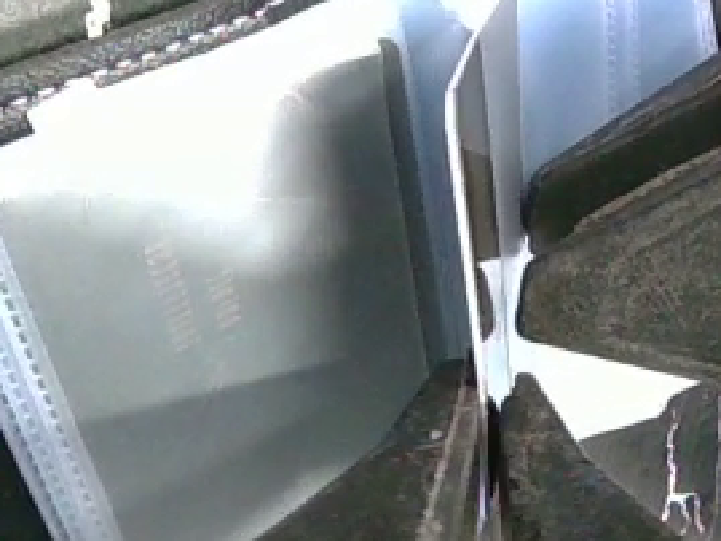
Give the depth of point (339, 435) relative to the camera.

Looks like 15.8 cm.

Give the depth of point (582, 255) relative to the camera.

Looks like 13.8 cm.

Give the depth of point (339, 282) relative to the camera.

Looks like 15.0 cm.

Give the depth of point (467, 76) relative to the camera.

Looks like 13.1 cm.

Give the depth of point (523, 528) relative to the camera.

Looks like 8.8 cm.

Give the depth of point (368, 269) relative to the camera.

Looks like 15.2 cm.

